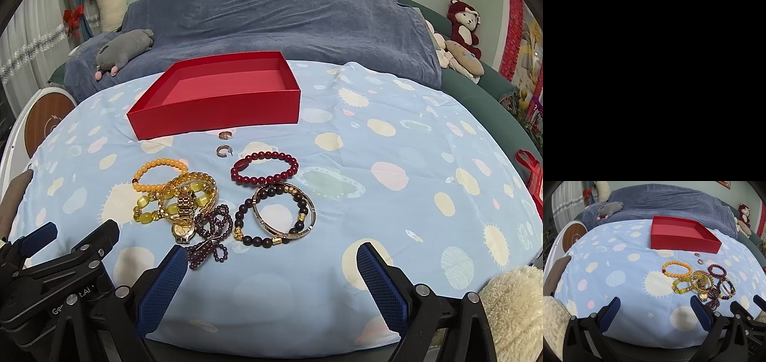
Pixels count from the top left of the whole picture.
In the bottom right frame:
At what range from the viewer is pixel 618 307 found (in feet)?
0.333

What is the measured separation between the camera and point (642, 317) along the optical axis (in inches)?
5.03

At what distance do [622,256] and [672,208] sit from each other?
1183 mm

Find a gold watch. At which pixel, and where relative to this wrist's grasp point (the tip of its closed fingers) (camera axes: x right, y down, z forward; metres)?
(702, 291), offset (0.097, 0.005, 0.020)

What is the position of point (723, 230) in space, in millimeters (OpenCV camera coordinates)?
(909, -544, 766)

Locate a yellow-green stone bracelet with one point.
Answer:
(680, 285)

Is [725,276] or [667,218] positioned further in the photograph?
[667,218]

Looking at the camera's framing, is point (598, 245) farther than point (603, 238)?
No

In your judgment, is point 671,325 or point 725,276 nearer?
point 671,325

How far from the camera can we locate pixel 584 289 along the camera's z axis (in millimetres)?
153

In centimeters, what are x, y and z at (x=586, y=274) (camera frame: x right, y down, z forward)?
(-18.9, 0.8, 18.4)

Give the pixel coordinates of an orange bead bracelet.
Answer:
(676, 269)

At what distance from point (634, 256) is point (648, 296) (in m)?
0.125

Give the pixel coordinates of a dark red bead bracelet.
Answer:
(717, 270)

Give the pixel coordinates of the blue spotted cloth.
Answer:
(621, 267)

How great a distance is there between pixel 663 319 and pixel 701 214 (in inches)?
54.76

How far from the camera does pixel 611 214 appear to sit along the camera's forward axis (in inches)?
33.07

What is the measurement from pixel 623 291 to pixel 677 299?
0.343ft

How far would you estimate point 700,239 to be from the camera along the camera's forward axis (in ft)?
0.704

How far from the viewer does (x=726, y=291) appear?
0.504 ft

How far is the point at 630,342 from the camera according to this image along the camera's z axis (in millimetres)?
97

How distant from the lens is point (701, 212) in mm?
912

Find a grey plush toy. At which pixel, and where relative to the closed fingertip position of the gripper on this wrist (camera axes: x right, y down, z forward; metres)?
(609, 209), offset (-0.592, -0.856, 0.670)
